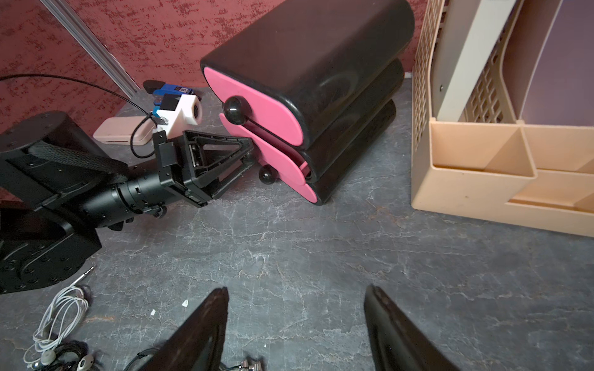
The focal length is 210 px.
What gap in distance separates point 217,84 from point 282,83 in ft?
0.395

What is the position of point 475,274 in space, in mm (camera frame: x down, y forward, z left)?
(98, 237, -207)

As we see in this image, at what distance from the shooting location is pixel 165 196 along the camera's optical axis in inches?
9.71

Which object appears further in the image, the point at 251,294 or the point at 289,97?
the point at 251,294

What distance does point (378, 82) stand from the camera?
0.262 m

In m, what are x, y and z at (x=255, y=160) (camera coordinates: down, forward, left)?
(-0.028, 0.293, 0.053)

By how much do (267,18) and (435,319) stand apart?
39.1 cm

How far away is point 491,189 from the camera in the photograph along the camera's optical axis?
8.37 inches

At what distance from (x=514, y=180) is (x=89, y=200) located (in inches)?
17.00

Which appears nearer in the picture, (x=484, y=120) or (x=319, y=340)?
(x=319, y=340)

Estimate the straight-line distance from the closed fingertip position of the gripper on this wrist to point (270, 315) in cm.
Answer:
19.6

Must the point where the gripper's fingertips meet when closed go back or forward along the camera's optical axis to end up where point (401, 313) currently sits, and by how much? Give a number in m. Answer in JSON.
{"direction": "back", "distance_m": 0.020}

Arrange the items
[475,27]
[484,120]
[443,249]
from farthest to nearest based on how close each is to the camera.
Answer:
[484,120] > [443,249] > [475,27]

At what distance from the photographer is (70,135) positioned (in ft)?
0.632

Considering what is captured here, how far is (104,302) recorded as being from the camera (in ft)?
1.031

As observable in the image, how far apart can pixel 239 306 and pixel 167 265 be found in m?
0.140

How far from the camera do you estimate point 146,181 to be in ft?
0.773

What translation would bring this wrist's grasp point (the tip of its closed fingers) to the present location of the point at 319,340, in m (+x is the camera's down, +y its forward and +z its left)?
(0.117, 0.140, -0.029)

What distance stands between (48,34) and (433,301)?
0.961 metres

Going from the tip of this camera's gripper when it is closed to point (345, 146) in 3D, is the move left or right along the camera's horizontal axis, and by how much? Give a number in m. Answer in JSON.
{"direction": "right", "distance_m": 0.064}

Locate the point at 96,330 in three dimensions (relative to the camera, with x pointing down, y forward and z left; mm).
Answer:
(197, 295, 279)

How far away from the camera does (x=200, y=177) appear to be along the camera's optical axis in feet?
0.759

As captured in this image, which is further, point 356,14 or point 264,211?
point 264,211

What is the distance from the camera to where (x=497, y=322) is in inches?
8.31

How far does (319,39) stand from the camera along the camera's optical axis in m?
0.218

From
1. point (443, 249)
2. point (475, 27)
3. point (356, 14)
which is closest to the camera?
point (475, 27)

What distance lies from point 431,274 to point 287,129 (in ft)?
0.753
